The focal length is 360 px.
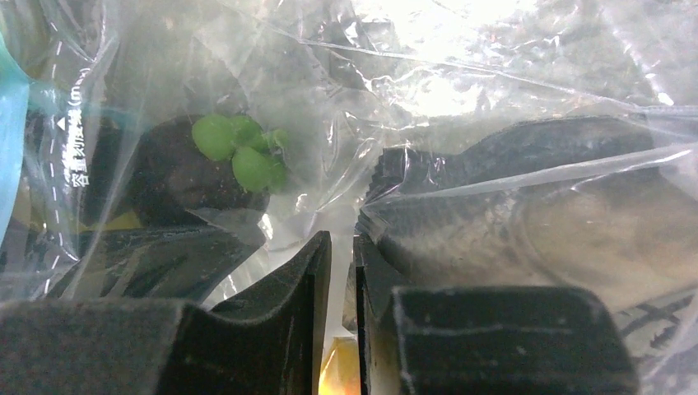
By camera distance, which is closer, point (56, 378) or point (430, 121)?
point (56, 378)

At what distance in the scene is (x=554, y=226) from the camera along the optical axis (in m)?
0.104

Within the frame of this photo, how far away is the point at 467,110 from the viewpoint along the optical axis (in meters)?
0.117

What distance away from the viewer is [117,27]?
0.199 meters

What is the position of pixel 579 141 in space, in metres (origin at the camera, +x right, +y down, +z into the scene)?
(0.063, -0.015, 0.100)

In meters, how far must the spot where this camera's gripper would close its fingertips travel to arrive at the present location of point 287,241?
0.036

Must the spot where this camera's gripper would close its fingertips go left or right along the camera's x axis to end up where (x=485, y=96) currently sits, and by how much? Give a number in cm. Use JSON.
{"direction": "right", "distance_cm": 4.7}

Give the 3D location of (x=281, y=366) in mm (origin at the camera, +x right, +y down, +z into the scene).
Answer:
(-13, 29, 60)

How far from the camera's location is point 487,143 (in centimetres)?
11.5

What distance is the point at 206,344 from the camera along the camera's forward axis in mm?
38

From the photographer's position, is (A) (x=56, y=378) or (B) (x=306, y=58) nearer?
(A) (x=56, y=378)

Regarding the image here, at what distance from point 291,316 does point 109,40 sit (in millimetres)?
217

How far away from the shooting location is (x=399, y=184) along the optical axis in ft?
0.440

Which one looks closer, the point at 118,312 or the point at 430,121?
the point at 118,312

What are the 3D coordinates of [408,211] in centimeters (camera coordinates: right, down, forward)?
(2.0, 0.6, 13.2)

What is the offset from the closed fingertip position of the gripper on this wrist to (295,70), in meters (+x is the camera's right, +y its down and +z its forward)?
(-0.019, -0.071, 0.000)

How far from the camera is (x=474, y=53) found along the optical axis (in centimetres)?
11.0

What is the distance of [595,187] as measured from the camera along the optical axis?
3.83 inches

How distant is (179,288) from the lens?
143 mm

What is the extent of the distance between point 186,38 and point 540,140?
6.75 inches

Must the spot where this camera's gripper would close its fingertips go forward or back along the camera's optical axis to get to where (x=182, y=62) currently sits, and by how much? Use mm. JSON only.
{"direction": "forward", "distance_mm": 37}

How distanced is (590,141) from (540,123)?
0.014 metres

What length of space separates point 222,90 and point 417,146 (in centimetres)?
10.9

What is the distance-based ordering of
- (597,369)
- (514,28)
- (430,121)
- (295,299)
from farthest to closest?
(430,121) → (514,28) → (295,299) → (597,369)

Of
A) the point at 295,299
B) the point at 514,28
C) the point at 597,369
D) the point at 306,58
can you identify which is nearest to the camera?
the point at 597,369

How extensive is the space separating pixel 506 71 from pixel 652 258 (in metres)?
0.064
